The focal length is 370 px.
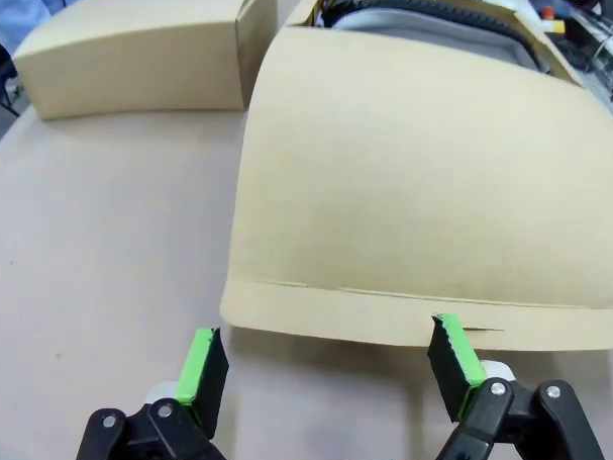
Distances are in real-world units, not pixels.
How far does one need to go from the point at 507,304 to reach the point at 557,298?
2.8 centimetres

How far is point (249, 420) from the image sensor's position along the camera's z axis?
163mm

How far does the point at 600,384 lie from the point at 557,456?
166 mm

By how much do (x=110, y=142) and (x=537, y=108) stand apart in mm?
327

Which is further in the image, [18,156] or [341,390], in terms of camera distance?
[18,156]

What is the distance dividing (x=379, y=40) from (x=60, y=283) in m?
0.27

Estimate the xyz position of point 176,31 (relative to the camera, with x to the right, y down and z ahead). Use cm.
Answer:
(-9.9, -15.1, 23.9)

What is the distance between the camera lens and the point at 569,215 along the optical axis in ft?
0.49

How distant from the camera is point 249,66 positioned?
300 millimetres

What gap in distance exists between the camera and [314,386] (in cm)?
17.5

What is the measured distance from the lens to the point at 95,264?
8.40 inches

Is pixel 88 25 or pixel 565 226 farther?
pixel 88 25

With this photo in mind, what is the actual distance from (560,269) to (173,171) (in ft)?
0.84

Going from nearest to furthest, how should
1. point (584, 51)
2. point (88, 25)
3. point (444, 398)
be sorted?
point (444, 398) → point (88, 25) → point (584, 51)

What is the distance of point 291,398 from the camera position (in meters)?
0.17

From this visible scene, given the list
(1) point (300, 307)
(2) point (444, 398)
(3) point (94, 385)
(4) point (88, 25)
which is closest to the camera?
(2) point (444, 398)

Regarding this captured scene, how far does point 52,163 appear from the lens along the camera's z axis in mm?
271

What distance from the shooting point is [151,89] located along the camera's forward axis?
28.2 cm

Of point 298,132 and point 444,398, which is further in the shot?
point 298,132

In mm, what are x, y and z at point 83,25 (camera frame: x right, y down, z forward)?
(-206, -190, 256)

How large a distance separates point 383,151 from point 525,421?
0.13 meters

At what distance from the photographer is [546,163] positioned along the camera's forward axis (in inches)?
6.41

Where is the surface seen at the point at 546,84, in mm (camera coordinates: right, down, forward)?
(167, -102, 202)
